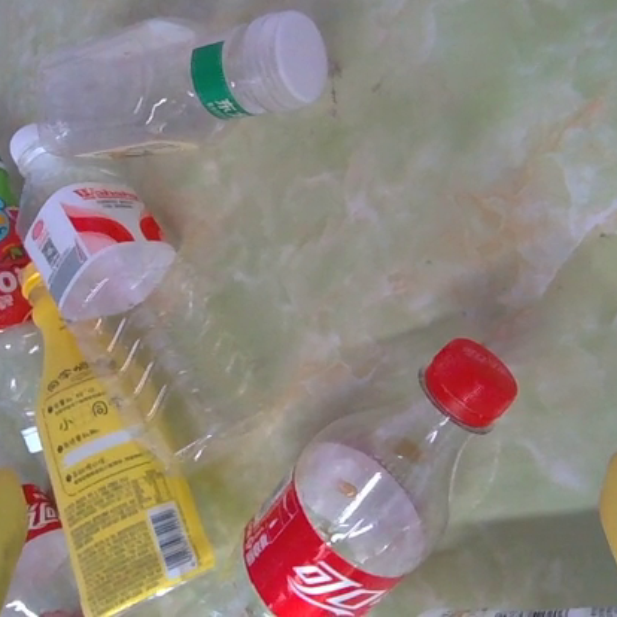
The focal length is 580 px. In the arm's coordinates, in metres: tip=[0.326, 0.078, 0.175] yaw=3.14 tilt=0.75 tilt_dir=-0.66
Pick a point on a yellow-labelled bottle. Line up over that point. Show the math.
Yellow-labelled bottle: pixel (139, 543)
Going straight down, the gripper lands at: (560, 347)
Gap right in the image ≈ -0.176 m
Gap up in the image ≈ -0.096 m
Image right, in the arm's axes = (cos(yaw), sin(yaw)) = (cos(3.14), sin(3.14)) = (-1.000, 0.002)
Image up, in the arm's axes = (-sin(yaw), cos(yaw)) = (-0.002, -1.000)
Move = gap right · image right + gap up · image up = -0.176 · (-1.000, 0.002) + (-0.096) · (-0.002, -1.000) = (0.176, 0.096) m
Target = tip + move = (0.326, 0.078) + (0.176, 0.096) = (0.502, 0.174) m
Length of the move = √(0.176² + 0.096²) = 0.200 m
Lined up already (within 0.02 m)? 0.200 ≥ 0.02, so no
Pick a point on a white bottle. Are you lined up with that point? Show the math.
White bottle: pixel (152, 88)
Going straight down, the gripper lands at: (560, 347)
Gap right in the image ≈ -0.161 m
Gap up in the image ≈ 0.119 m
Image right, in the arm's axes = (cos(yaw), sin(yaw)) = (cos(3.14), sin(3.14)) = (-1.000, 0.002)
Image up, in the arm's axes = (-sin(yaw), cos(yaw)) = (-0.002, -1.000)
Move = gap right · image right + gap up · image up = -0.161 · (-1.000, 0.002) + 0.119 · (-0.002, -1.000) = (0.161, -0.119) m
Target = tip + move = (0.326, 0.078) + (0.161, -0.119) = (0.487, -0.041) m
Length of the move = √(0.161² + (-0.119)²) = 0.200 m
Lined up (within 0.02 m)? 0.200 ≥ 0.02, so no
